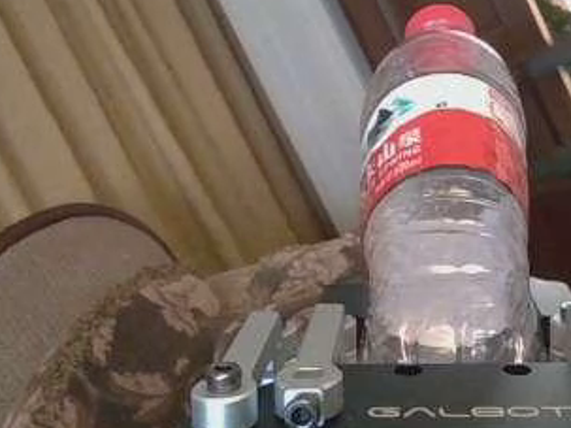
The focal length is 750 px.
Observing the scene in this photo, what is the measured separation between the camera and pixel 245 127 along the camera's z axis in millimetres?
3084

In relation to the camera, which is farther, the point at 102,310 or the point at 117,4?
the point at 117,4

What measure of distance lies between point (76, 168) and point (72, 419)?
3.893 ft

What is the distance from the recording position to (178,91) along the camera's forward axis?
9.668 feet

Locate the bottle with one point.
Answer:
[443, 178]

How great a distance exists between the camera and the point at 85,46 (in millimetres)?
2724

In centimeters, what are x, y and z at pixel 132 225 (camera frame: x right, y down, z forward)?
(-39.2, 2.4, 205.6)

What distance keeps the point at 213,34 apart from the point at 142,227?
1244 millimetres

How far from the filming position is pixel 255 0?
8.190 ft

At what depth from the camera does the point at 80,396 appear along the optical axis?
160.3 centimetres

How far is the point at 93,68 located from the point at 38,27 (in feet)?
0.741

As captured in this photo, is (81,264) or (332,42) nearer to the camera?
(81,264)

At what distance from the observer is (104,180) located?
8.734 feet

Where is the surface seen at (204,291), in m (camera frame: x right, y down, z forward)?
(-0.181, 0.175, 1.812)

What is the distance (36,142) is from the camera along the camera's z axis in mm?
2535

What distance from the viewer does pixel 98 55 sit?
2.737 metres

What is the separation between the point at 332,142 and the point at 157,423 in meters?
1.212

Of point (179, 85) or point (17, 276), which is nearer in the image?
point (17, 276)
